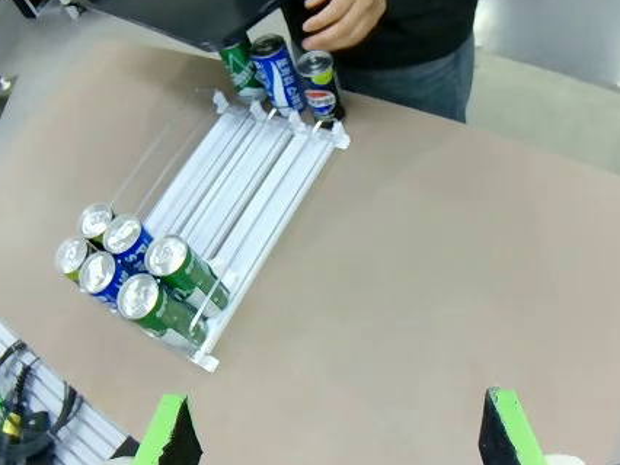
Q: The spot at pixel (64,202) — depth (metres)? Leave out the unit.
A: 0.923
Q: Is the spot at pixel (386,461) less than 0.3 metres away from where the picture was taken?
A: No.
